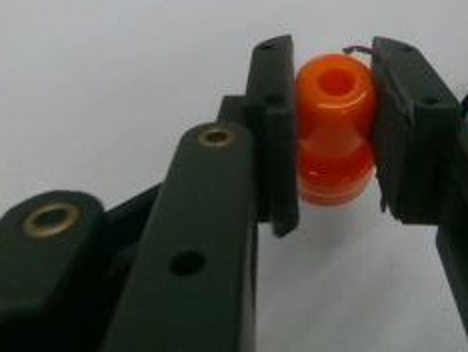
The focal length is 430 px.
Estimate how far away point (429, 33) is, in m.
0.179
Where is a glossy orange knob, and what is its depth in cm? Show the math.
Pixel: (335, 91)
Edges: (336, 55), (336, 205)
Size in pixels = 205 - 55 = 150 px
Actual size ≈ 3.9 cm
Distance from the camera = focal length * actual size / size in pixels = 430 * 3.9 / 150 = 11.2 cm
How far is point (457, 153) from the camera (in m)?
0.078
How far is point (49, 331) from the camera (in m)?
0.048
